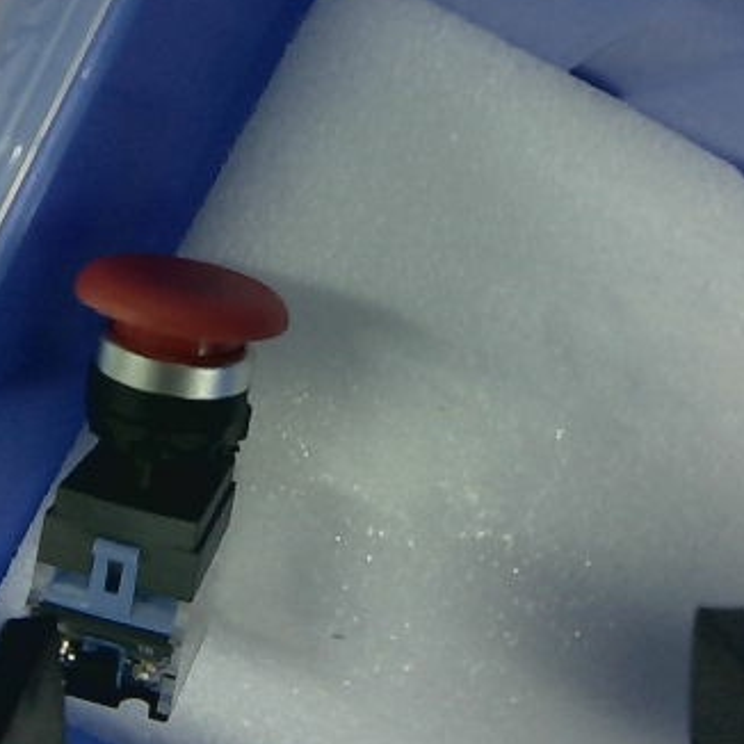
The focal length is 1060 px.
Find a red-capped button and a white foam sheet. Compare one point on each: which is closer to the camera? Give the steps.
Red-capped button: at (176, 309), depth ≈ 17.6 cm
White foam sheet: at (587, 393), depth ≈ 21.0 cm
Compare the depths: 17.6 < 21.0
Answer: red-capped button
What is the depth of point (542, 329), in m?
0.211
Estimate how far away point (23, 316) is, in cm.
19.5
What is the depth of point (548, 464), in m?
0.211
